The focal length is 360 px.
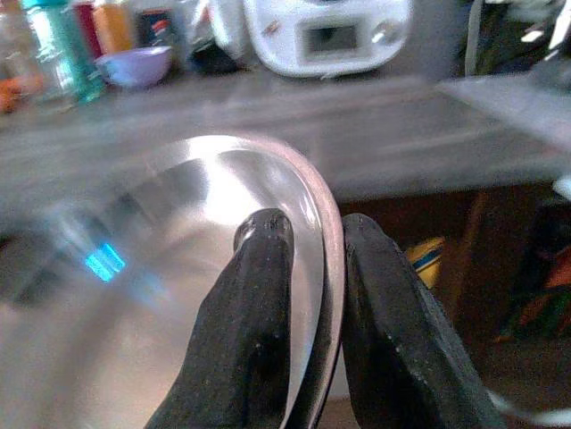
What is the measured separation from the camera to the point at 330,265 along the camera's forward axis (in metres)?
0.081

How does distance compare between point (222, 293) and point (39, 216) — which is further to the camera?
point (39, 216)

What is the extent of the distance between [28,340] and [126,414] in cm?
6.1

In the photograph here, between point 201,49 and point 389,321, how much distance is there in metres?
0.836

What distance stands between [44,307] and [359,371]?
0.502 feet

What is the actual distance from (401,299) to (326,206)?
3.9 cm

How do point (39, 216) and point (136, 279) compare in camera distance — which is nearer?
point (136, 279)

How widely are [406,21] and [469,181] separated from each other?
0.406 m

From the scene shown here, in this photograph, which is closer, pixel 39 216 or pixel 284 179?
pixel 284 179

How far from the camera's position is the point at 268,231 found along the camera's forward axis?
0.086 meters

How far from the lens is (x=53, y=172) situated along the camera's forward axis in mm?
376

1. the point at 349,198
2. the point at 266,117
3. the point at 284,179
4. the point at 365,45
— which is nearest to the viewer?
the point at 284,179

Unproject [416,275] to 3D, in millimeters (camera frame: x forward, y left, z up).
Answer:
(72, -26, -13)

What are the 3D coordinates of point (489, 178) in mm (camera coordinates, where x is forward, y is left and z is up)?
(287, -163, 25)

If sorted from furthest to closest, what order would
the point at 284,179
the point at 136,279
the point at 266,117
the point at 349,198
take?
the point at 266,117, the point at 349,198, the point at 136,279, the point at 284,179

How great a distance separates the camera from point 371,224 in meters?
0.089

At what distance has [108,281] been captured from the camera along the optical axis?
0.560ft

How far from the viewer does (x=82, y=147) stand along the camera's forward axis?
443mm

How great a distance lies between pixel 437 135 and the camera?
1.094ft

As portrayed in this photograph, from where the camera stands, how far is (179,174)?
0.553 ft

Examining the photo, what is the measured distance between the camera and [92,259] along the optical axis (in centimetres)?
17.2

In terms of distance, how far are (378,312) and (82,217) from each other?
6.17 inches

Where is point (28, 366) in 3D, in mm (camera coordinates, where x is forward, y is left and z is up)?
(146, 104, -64)
